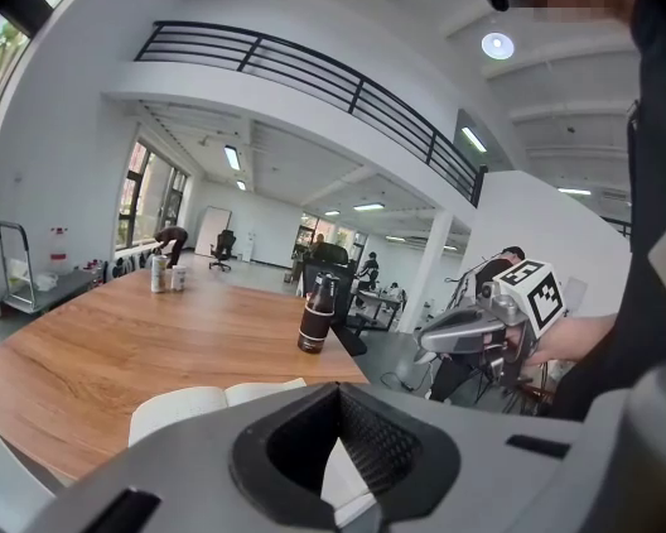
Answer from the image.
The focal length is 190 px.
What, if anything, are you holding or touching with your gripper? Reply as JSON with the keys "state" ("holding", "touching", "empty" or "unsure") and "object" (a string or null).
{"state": "unsure", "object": null}
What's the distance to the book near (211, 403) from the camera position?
0.24 meters
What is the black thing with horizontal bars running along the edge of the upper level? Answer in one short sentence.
It is a railing.
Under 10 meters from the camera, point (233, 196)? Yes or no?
yes
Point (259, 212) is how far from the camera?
5.50 meters
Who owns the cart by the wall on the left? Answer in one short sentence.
I can't tell from the photo who owns the cart.
